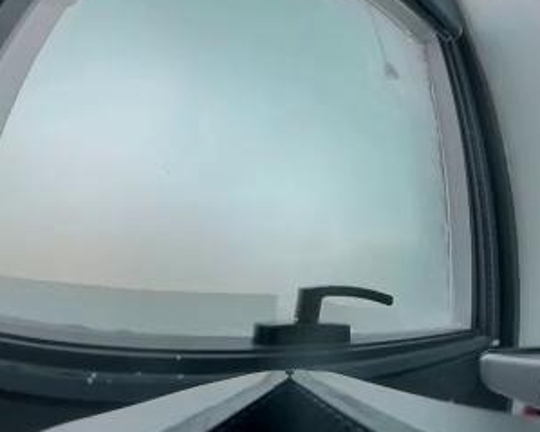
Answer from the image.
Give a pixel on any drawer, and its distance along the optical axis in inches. not in frame
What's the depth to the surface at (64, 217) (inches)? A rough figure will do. 9
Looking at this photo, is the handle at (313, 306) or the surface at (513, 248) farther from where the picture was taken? surface at (513, 248)
